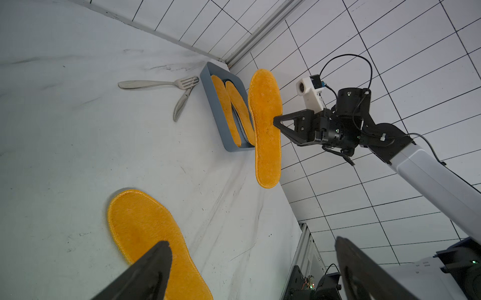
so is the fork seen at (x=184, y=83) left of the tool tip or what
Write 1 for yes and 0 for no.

1

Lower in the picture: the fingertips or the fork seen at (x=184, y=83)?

The fingertips.

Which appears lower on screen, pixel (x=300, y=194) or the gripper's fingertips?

The gripper's fingertips.

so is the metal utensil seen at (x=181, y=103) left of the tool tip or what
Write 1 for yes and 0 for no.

1

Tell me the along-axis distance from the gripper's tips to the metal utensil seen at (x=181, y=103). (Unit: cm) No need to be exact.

35 centimeters.

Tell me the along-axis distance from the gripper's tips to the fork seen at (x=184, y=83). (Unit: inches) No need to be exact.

16 inches.

